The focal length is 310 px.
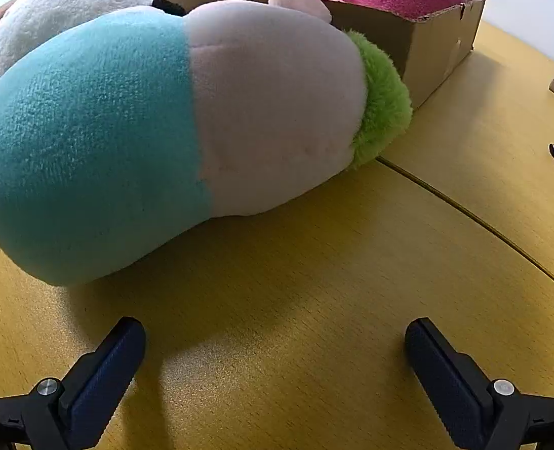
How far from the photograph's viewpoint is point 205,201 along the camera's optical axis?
9.7cm

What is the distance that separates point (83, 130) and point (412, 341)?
12.5 centimetres

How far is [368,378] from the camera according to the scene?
10.2 cm

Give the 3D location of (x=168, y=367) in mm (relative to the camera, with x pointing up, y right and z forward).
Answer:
(-54, -41, 104)

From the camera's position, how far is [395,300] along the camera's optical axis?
0.121 meters

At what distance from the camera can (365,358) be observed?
107mm

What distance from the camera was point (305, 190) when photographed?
121 mm

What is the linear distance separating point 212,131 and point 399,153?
131 millimetres

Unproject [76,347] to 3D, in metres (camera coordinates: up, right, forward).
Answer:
(-0.052, -0.086, 0.105)

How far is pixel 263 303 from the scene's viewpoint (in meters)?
0.121

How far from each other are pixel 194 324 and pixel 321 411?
5.9 cm

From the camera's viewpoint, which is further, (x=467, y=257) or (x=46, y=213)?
(x=467, y=257)

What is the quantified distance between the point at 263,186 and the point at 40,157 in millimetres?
71

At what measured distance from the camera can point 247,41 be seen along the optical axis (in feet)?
0.262

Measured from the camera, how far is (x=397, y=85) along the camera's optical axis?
0.106 m

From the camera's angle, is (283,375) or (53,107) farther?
(283,375)

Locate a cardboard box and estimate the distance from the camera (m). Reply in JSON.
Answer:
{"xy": [432, 37], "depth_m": 0.148}

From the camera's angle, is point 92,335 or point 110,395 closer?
point 110,395
